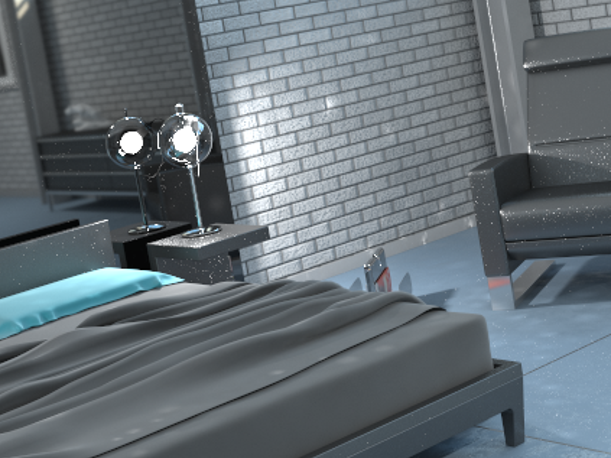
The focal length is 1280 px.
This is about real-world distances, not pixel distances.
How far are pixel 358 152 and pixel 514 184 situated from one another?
1369 millimetres

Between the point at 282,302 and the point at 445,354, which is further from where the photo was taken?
the point at 282,302

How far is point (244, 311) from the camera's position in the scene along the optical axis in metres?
4.24

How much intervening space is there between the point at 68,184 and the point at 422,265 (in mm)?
2041

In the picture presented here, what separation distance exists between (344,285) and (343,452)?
3.07 metres

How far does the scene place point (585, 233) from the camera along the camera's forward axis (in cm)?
540

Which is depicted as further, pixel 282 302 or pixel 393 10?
pixel 393 10

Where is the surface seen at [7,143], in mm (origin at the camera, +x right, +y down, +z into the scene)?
(-1283, -365, 5448)

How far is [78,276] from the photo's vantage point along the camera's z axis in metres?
5.36

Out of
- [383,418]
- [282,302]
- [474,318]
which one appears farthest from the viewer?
[282,302]

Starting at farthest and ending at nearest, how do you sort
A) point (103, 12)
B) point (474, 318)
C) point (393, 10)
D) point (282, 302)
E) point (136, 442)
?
point (393, 10) > point (103, 12) > point (282, 302) > point (474, 318) > point (136, 442)

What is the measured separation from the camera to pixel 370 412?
145 inches

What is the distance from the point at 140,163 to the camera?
589cm

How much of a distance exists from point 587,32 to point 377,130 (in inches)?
57.4

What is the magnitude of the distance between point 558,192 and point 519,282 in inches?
22.3

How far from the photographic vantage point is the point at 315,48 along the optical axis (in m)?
6.75

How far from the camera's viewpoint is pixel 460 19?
7.45 meters

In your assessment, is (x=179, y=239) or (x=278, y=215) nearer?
(x=179, y=239)

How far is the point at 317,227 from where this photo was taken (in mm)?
6785

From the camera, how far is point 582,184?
5.79 m

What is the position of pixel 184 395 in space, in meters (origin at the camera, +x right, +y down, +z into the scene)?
(-0.34, 0.46, 3.62)

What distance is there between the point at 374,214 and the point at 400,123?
54 cm

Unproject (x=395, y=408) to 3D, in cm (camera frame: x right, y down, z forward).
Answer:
(25, 51, 374)
